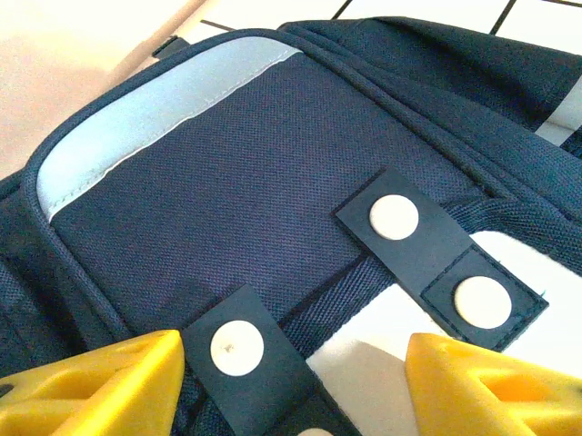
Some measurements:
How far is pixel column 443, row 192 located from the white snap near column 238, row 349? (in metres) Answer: Straight line: 0.078m.
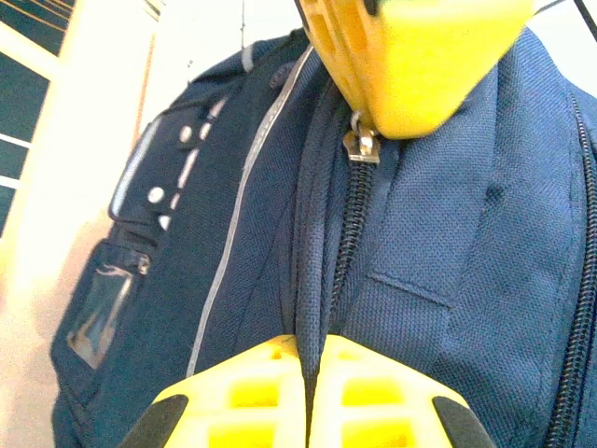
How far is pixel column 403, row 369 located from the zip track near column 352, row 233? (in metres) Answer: Straight line: 0.036m.
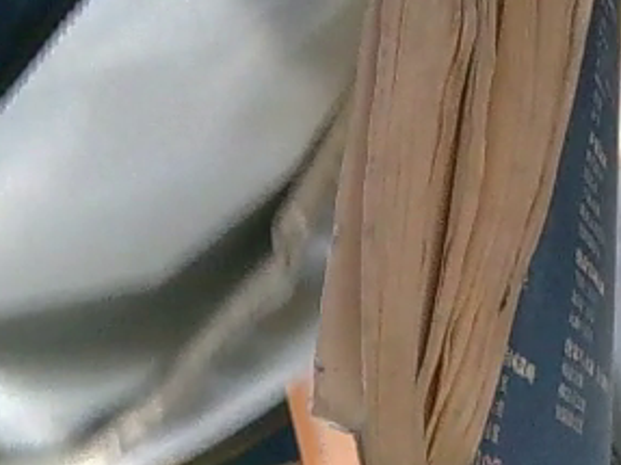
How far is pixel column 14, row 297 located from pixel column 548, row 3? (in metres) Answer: Straight line: 0.193m.
